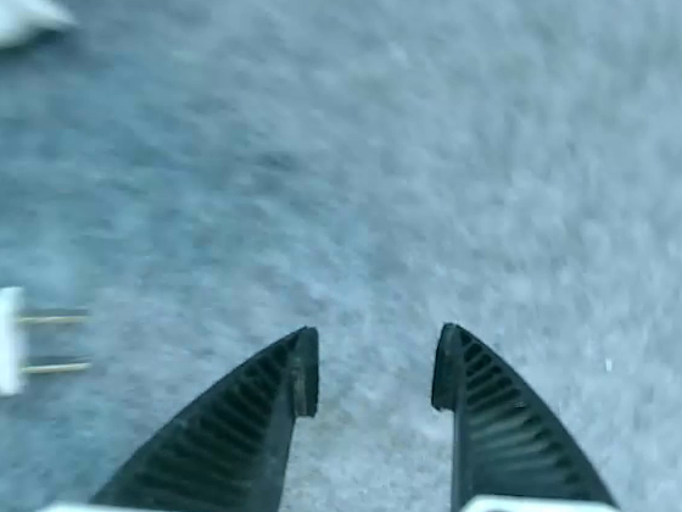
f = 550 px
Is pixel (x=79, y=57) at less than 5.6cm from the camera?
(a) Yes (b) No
b
